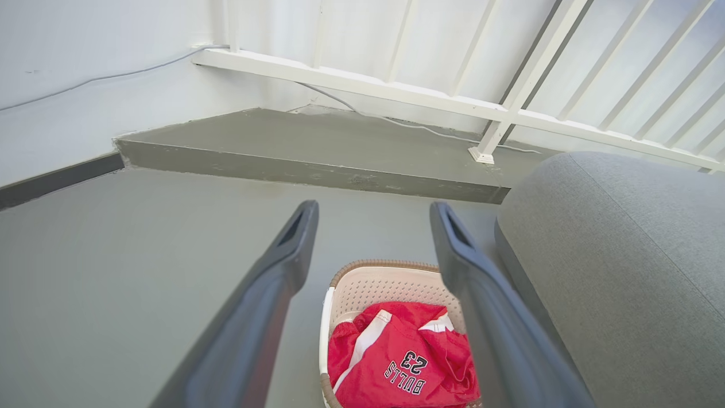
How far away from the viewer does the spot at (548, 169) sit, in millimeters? About 563 millimeters from the camera.
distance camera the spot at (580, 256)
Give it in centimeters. It's 46.5 centimeters away.
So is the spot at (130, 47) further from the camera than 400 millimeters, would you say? Yes.
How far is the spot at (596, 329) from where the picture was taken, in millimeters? 426 millimeters or so.
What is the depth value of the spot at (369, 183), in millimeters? It's roughly 773 millimeters from the lens.
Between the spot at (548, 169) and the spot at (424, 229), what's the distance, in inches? 12.2 inches
